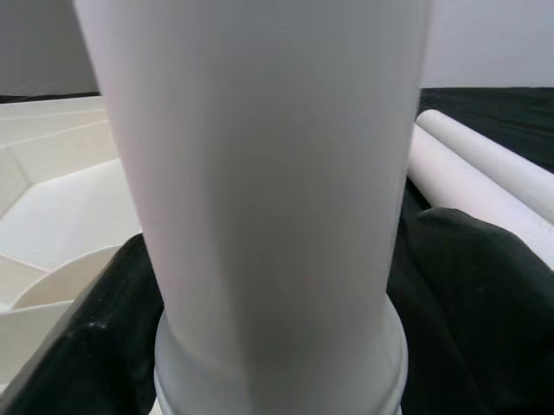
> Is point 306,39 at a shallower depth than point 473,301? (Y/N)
Y
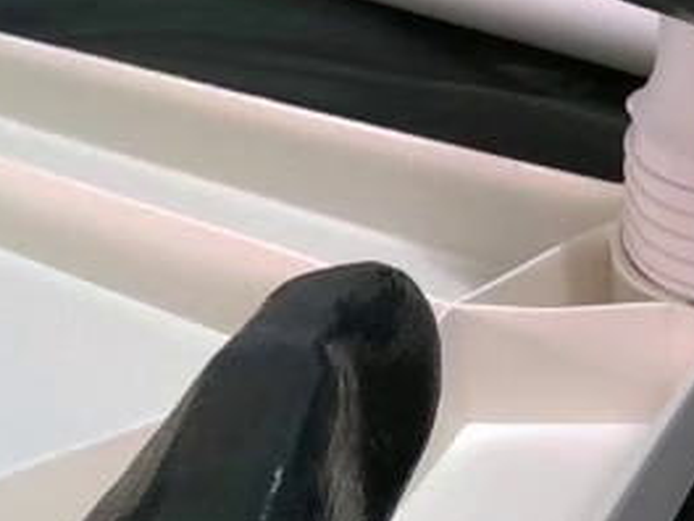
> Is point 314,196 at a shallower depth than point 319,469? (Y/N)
N
